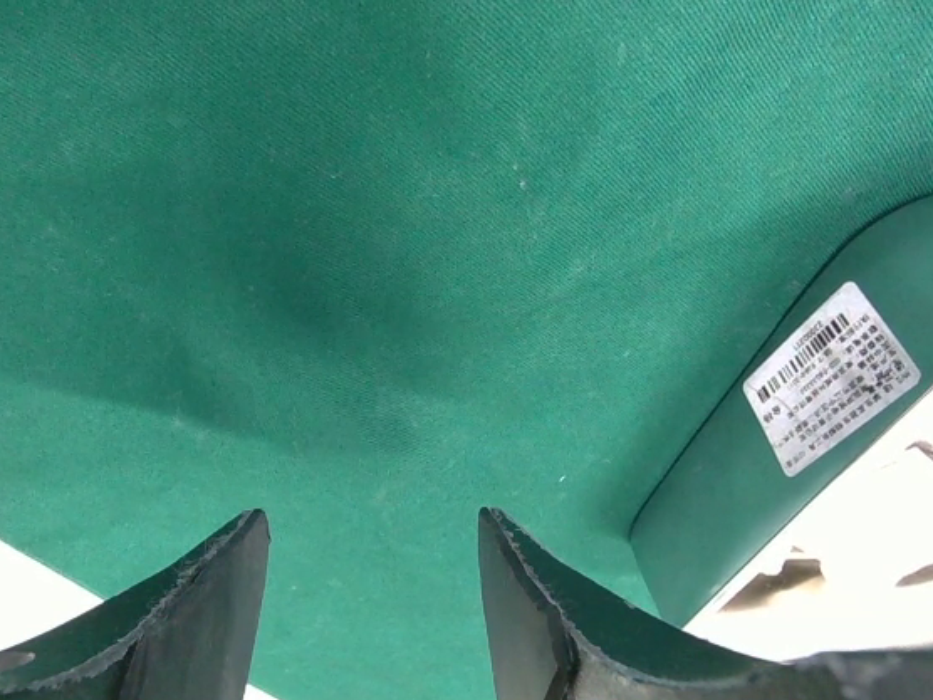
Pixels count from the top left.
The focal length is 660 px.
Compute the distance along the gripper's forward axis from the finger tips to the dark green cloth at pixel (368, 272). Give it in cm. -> It's 3.3 centimetres.
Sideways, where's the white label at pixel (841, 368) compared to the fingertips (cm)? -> 11.0 centimetres to the right, more or less.
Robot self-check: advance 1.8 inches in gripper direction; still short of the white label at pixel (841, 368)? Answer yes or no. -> no
